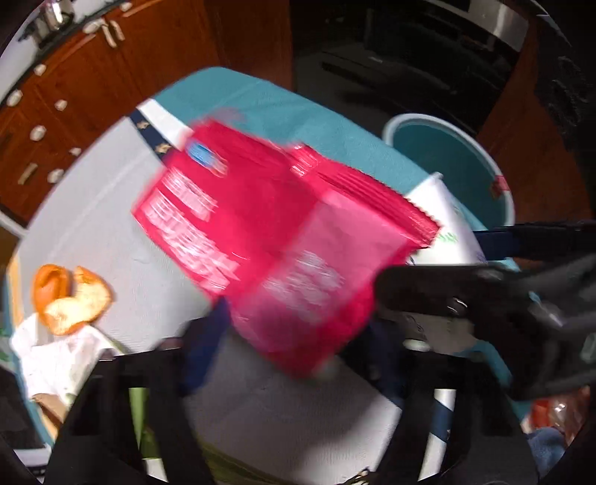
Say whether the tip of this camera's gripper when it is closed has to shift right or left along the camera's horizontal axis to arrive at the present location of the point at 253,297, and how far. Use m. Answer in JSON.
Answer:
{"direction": "left", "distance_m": 0.020}

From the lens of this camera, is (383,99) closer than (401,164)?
No

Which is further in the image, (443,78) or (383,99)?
(383,99)

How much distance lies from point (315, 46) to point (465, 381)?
75.5 cm

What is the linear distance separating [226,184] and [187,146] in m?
0.058

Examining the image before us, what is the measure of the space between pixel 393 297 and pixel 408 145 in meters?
0.347

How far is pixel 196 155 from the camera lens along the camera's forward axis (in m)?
0.151

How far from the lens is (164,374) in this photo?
0.061 m

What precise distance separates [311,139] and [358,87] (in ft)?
1.658

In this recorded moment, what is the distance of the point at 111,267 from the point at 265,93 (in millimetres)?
237

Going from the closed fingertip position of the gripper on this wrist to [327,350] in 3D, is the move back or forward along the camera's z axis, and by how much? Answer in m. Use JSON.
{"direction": "back", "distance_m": 0.030}

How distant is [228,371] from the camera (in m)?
0.119

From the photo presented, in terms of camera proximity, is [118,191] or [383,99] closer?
[118,191]

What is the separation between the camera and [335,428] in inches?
4.01

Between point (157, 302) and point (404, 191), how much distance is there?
202 millimetres

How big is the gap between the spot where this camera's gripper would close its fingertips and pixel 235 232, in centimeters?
5.2

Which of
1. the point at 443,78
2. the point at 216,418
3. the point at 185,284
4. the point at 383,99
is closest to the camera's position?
the point at 216,418

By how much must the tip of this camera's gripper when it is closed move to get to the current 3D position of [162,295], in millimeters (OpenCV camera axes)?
(-90, 2, 8)

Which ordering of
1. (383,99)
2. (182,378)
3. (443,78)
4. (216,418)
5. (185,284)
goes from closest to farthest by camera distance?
(182,378), (216,418), (185,284), (443,78), (383,99)

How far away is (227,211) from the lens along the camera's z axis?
0.137 metres

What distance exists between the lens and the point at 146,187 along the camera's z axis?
6.99 inches

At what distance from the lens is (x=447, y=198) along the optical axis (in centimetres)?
8.7

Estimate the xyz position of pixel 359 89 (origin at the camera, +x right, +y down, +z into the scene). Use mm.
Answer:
(189, -427, 517)

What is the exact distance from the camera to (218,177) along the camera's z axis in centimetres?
14.1

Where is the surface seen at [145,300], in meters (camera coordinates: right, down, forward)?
(-0.106, 0.041, 0.138)

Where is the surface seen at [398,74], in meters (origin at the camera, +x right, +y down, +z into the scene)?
(0.254, -0.399, 0.392)

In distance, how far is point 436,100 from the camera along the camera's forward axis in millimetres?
370
